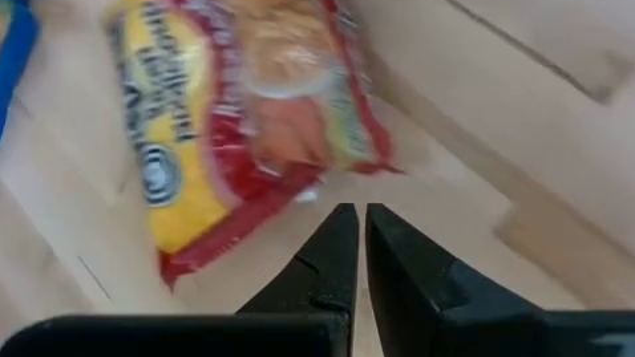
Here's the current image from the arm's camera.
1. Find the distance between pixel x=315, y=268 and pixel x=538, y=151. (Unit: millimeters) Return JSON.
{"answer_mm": 113}
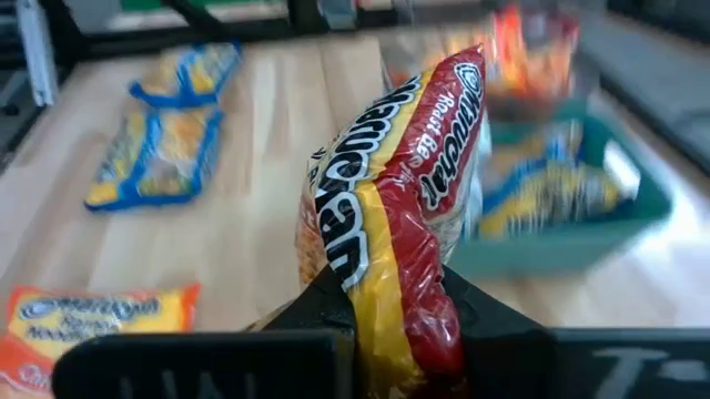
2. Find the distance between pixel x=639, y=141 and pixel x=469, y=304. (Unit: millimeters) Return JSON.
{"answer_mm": 444}
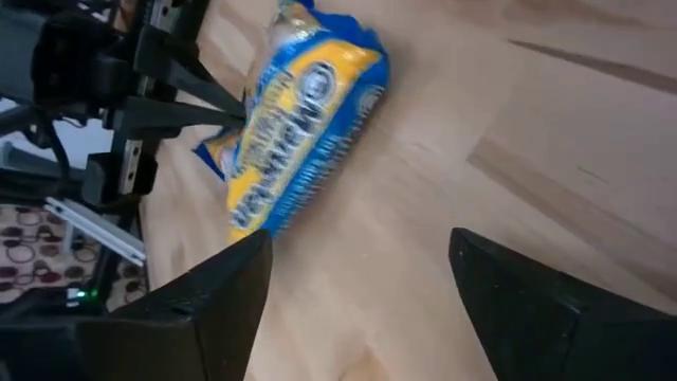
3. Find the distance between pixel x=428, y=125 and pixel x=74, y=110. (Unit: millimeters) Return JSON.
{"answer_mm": 218}
